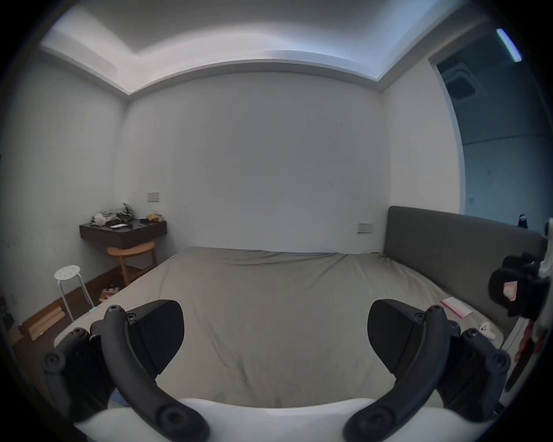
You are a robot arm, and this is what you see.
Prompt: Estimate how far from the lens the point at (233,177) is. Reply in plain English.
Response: The depth is 1.40 meters.

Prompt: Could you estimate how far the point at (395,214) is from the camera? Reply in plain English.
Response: Estimated at 1.28 meters.

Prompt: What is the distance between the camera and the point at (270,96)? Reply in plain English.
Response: About 1.29 meters from the camera.

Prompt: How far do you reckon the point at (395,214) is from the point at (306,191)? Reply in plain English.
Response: ~0.89 meters

